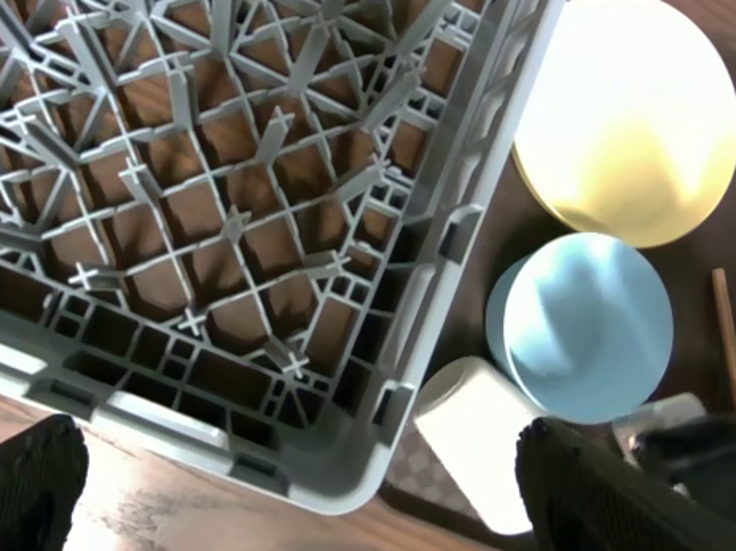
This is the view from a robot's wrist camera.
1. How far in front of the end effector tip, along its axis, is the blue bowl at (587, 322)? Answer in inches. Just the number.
9.5
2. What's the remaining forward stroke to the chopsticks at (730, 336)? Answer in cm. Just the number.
25.3
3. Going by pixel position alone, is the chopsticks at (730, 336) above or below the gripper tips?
above
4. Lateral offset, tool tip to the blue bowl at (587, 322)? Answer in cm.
right 20.9
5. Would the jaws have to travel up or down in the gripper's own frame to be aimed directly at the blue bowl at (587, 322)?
down
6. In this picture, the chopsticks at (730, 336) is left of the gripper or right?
right
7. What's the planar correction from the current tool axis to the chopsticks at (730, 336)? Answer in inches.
right 12.9 / down 5.7
